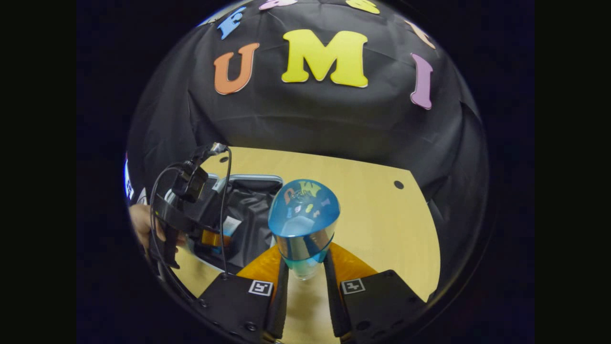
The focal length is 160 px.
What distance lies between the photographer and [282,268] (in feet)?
0.30

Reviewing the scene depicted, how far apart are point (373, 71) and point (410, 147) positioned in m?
0.44

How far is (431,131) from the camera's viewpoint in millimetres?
521

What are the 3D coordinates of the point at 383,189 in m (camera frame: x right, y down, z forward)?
(0.297, 0.064, 0.528)

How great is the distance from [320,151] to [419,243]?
2.042 ft

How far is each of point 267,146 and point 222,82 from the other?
0.51m

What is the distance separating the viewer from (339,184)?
54.8cm

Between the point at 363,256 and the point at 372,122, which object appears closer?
the point at 363,256

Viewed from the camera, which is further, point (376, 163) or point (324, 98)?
point (376, 163)

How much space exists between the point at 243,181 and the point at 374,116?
1.958ft

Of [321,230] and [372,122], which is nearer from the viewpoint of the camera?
[321,230]

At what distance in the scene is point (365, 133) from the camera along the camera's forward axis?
0.62m

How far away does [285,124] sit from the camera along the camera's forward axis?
2.218 ft

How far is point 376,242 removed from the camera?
33.8 cm

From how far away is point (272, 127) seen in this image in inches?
27.49

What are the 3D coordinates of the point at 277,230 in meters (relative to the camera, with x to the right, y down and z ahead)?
(-0.015, 0.033, 0.075)

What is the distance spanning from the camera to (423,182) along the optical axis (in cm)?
72.9
